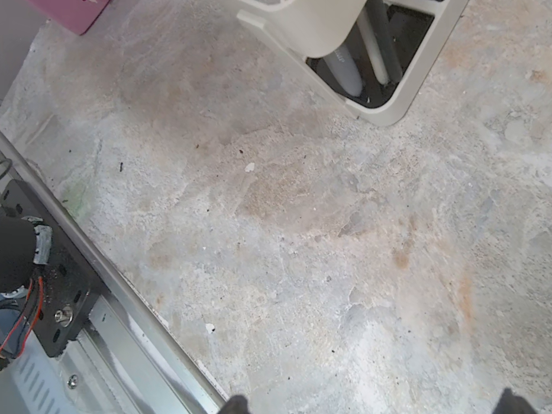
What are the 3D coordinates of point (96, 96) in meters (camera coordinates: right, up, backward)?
(-0.181, 0.111, -0.477)

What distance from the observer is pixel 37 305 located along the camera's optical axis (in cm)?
42.1

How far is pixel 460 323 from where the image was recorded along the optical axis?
0.20 metres

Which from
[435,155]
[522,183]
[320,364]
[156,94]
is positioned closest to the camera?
[522,183]

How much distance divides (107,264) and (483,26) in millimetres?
357

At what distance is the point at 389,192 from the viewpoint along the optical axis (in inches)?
9.47

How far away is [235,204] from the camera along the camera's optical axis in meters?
0.32

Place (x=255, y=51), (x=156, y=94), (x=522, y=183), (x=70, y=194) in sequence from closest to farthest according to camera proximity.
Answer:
(x=522, y=183)
(x=255, y=51)
(x=156, y=94)
(x=70, y=194)

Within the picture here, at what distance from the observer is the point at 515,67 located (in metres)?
0.20

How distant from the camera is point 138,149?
41.2cm

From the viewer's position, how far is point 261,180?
30.9 centimetres

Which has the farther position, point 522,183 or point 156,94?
point 156,94

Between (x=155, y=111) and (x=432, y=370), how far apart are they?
1.065ft

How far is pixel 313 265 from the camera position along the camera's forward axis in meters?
0.27

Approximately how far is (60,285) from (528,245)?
0.39 metres

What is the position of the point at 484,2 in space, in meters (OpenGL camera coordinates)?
(0.130, 0.121, -0.222)

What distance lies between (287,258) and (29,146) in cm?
39.6

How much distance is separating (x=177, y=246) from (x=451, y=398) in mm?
235

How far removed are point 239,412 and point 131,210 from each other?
330 millimetres

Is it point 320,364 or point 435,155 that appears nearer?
point 435,155

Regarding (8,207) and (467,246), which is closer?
(467,246)

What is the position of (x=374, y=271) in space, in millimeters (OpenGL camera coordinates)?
(61, -37, -238)

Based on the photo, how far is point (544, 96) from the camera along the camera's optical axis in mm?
190
